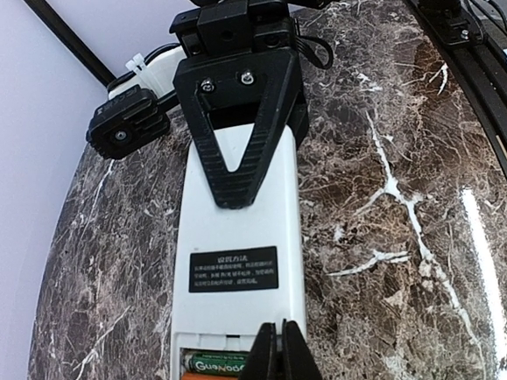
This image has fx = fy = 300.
How far are the tips of the gripper jaws from the green battery at <219, 363>?
29 millimeters.
How far are the tips of the gripper jaws from the black sticker at <240, 270>?
29 millimeters.
